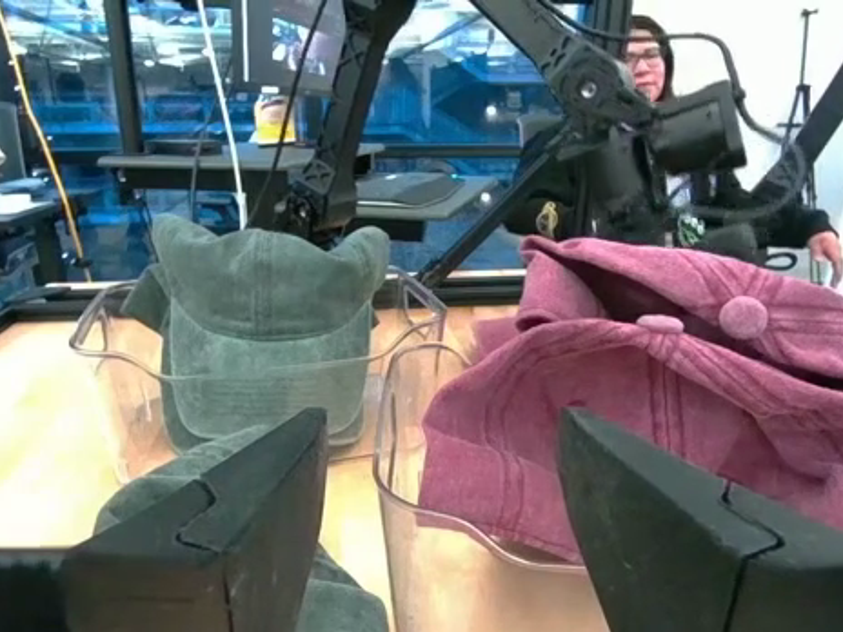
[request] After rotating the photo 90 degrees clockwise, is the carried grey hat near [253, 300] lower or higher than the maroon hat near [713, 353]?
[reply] higher
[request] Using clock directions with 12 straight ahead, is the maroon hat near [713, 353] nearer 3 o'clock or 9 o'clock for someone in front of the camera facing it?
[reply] 9 o'clock
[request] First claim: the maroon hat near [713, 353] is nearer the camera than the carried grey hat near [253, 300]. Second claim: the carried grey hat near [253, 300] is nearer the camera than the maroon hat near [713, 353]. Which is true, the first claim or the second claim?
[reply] the first claim
